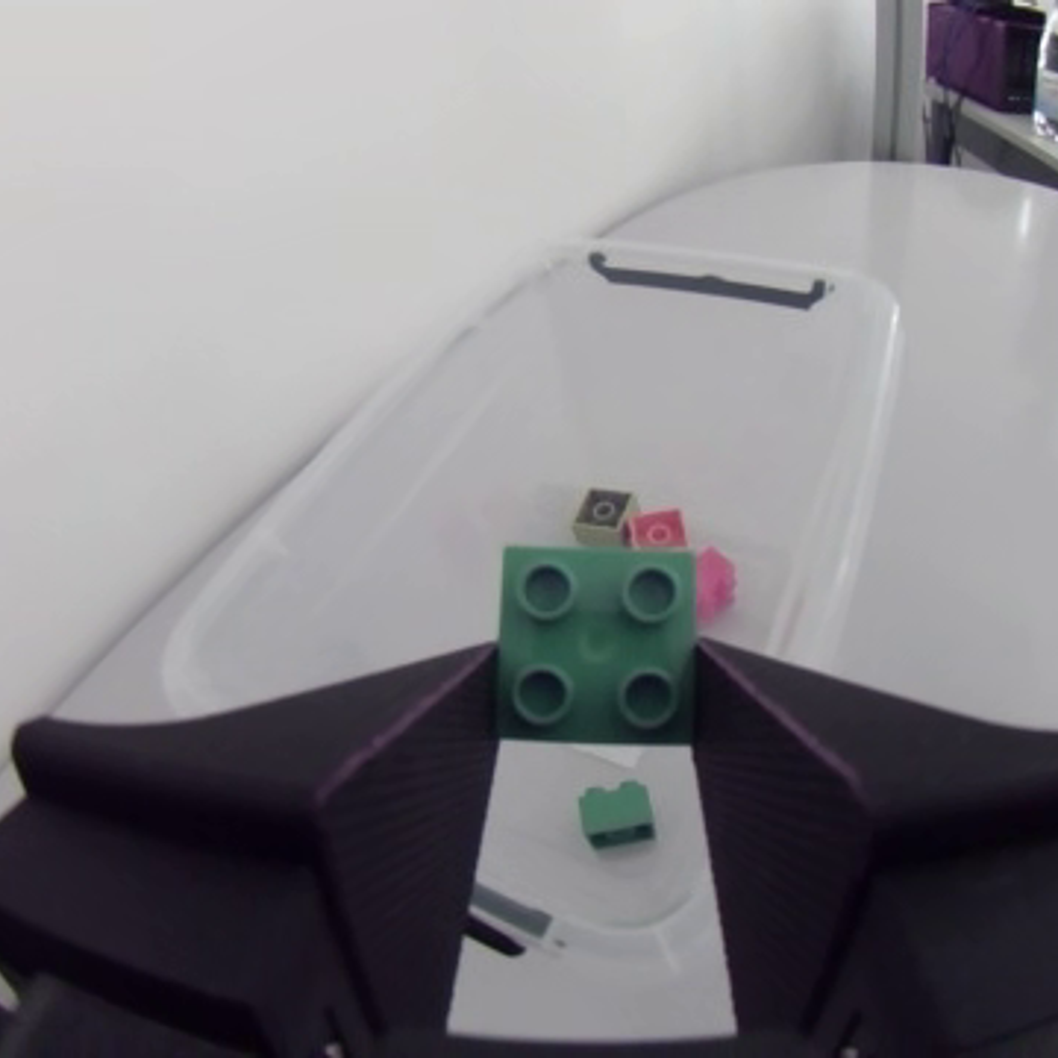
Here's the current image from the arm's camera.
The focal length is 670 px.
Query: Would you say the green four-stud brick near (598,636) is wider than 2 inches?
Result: No.
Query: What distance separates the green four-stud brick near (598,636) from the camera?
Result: I'd say 9.8 centimeters.
